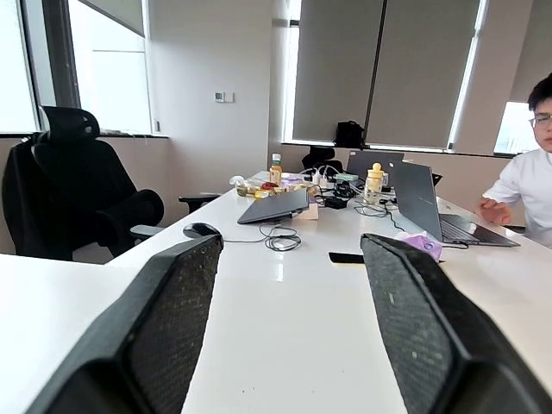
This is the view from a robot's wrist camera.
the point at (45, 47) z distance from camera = 51.9 in
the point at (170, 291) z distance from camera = 2.5 in
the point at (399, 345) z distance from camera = 2.7 in
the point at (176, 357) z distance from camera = 2.6 in
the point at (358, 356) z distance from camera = 13.7 in
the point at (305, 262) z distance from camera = 23.7 in
